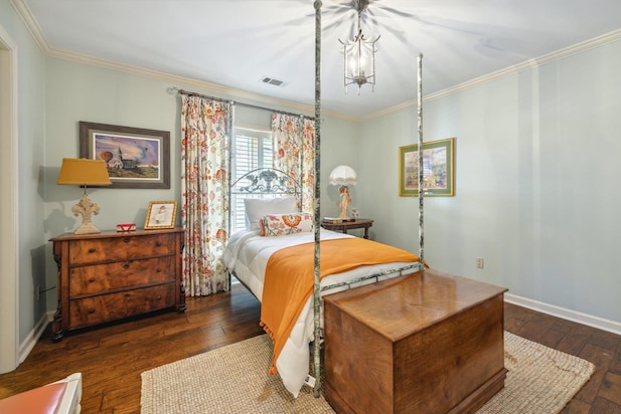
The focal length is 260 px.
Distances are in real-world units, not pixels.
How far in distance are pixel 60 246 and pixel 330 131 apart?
11.9ft

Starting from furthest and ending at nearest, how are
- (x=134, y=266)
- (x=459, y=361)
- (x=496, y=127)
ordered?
1. (x=496, y=127)
2. (x=134, y=266)
3. (x=459, y=361)

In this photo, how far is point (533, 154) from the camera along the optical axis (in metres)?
2.66

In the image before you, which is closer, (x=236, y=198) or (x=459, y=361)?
(x=459, y=361)

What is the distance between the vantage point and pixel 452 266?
338 centimetres

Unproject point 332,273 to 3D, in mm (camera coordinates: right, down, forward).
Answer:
(142, 426, 1647)

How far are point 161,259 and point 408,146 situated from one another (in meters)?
3.49

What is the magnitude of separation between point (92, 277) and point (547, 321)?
415cm

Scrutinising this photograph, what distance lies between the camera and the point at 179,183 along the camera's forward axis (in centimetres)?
312

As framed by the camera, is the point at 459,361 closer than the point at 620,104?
Yes

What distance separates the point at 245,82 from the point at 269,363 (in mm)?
3026

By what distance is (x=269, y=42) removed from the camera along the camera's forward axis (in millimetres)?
2404

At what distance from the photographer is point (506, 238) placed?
2.88 meters

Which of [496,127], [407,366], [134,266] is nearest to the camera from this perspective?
[407,366]

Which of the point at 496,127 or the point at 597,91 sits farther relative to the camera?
the point at 496,127

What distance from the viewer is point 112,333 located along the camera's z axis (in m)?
2.28

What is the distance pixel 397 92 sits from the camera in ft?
11.5

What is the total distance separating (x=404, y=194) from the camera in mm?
3935

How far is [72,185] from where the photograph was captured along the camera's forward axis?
8.47 feet

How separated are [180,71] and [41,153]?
1531mm

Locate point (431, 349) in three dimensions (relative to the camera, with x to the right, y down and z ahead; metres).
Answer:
(0.57, 0.67, 1.20)

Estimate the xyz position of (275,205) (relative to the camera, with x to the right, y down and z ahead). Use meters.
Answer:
(-0.45, -0.02, 3.37)

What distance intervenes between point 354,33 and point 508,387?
282cm
